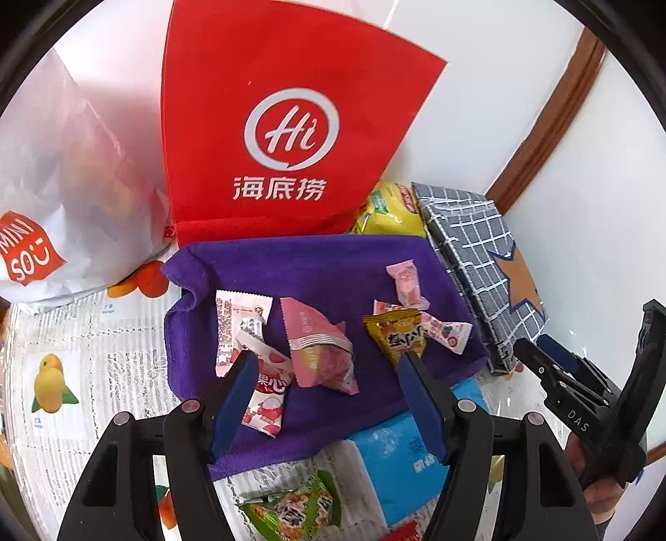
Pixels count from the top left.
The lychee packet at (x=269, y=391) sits 19 centimeters from the camera.
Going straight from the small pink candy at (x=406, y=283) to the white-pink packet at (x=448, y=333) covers 8 centimeters.
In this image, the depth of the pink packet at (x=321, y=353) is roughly 19 centimeters.
